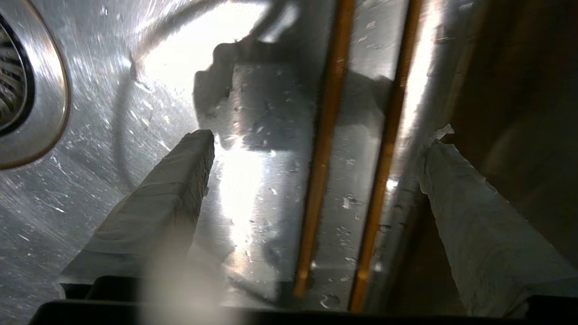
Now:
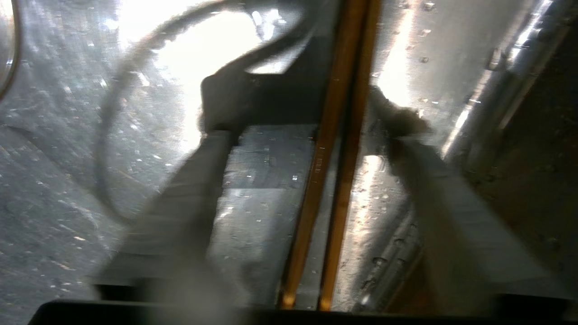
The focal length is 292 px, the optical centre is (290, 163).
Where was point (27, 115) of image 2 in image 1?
[79, 145]
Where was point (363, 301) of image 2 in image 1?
[376, 269]
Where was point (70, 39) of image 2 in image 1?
[102, 82]
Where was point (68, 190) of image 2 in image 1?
[116, 200]
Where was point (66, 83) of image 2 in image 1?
[104, 115]
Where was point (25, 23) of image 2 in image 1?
[72, 76]
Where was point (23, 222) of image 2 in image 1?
[87, 231]
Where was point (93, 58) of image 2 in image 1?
[121, 93]
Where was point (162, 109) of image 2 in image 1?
[177, 124]
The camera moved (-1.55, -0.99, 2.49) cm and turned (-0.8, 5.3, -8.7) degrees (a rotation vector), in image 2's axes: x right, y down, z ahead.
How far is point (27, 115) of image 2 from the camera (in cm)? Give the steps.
Match in image 1: (79, 145)
Lens distortion: small
Corrected for the turn = (79, 145) rotated by (0.8, -5.3, 8.7) degrees = (41, 103)
Disparity in x = 41 − 27 = 14 px
Pixels from centre = 41 − 290 = -249 px
Depth = (focal length × move right − pixels from centre × move ahead) ÷ disparity = (292 × (-1.55) − (-249) × 2.49) ÷ 14 = (-452.6 − (-620.01)) ÷ 14 = 167.41 ÷ 14 = 12.0 cm
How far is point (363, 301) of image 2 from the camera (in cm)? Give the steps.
Match in image 1: (376, 269)
Lens distortion: small
Corrected for the turn = (376, 269) rotated by (0.8, -5.3, 8.7) degrees = (331, 272)
Disparity in x = 331 − 363 = -32 px
Pixels from centre = 331 − 290 = 41 px
Depth = (focal length × move right − pixels from centre × move ahead) ÷ disparity = (292 × (-1.55) − 41 × 2.49) ÷ (-32) = (-452.6 − 102.09) ÷ (-32) = -554.69 ÷ (-32) = 17.3 cm
